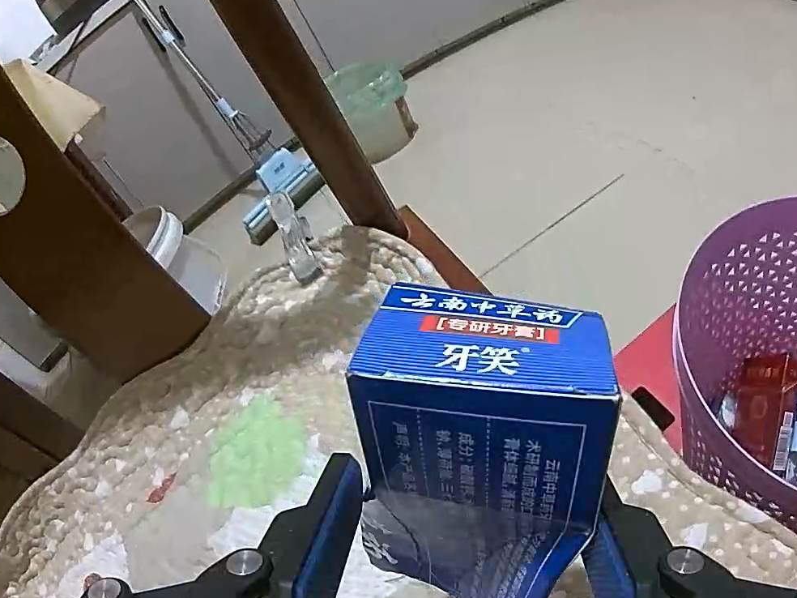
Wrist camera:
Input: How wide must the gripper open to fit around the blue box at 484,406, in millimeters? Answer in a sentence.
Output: To fit around the blue box at 484,406, the fingers should spread 45 mm.
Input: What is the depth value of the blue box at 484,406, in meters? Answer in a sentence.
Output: Measured from the camera, the blue box at 484,406 is 0.079 m away.
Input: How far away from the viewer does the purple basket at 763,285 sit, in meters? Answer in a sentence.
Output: The range from the camera to the purple basket at 763,285 is 0.326 m.
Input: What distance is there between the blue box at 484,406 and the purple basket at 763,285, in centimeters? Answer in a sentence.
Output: The vector from the blue box at 484,406 to the purple basket at 763,285 has a length of 33.6 cm.
